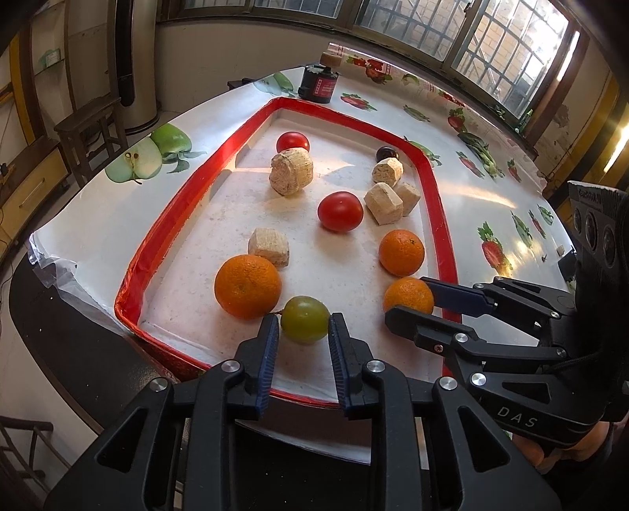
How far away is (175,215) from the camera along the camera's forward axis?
5.43 inches

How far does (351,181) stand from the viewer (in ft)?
0.77

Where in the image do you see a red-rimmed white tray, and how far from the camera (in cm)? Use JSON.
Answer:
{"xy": [177, 204], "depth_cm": 13.8}

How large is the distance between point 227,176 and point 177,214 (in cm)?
7.2

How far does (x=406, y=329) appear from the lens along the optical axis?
0.12 m

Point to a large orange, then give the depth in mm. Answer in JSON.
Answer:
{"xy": [248, 285], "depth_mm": 116}

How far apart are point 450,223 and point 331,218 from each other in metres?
0.17

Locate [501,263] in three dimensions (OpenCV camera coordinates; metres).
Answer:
(0.264, 0.007, 0.240)

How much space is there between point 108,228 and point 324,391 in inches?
7.41

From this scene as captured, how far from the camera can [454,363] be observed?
0.09 metres

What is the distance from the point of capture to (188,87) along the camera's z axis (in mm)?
1357

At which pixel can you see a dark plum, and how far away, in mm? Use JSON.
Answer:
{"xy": [386, 152], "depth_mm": 252}

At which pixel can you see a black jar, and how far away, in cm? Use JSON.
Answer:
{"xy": [319, 83], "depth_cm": 31.8}

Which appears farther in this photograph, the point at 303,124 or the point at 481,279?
the point at 303,124

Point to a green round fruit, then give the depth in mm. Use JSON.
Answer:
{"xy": [305, 319], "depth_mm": 121}

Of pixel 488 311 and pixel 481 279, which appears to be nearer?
pixel 488 311

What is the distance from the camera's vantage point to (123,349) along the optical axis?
0.340 feet

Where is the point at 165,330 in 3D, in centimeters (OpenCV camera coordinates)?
(-7.9, 4.2, 12.0)

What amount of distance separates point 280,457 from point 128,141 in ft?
6.63

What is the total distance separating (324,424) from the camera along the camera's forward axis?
0.354 ft

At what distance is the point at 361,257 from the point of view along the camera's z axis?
18.3 cm

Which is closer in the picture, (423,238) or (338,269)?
(338,269)
